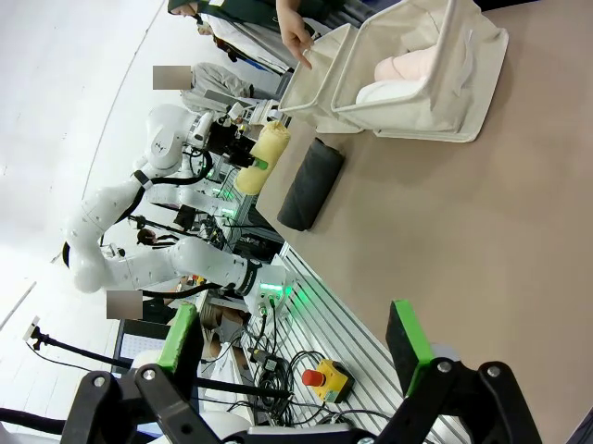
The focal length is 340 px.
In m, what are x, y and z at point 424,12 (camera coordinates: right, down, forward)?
(0.218, -0.372, 0.468)

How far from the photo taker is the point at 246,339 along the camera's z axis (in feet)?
4.063

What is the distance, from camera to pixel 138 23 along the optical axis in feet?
11.109

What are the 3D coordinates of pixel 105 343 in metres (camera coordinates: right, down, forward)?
(-1.881, 1.122, 2.814)

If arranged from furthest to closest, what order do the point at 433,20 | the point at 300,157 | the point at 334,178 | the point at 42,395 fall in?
the point at 42,395 > the point at 300,157 > the point at 334,178 > the point at 433,20

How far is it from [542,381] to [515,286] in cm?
11.3

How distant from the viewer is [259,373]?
3.329 ft

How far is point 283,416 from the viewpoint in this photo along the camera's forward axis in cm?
86.8

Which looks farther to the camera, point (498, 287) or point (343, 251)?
point (343, 251)

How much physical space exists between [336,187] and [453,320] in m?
0.440

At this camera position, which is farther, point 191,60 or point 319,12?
point 191,60

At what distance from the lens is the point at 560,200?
0.292 meters

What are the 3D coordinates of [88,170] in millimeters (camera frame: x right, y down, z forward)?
(-2667, -749, 3712)

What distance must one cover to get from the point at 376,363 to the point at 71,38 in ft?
15.632

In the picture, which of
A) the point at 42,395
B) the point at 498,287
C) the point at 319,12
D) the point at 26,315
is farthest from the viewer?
the point at 26,315

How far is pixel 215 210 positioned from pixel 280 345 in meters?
1.239

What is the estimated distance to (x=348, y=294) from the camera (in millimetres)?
590

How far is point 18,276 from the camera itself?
290.8 cm

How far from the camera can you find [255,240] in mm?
2435

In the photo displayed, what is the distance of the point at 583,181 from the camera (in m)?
0.268

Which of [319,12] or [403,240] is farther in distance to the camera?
[319,12]

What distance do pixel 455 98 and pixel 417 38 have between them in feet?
0.846

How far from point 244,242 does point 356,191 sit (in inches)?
69.31
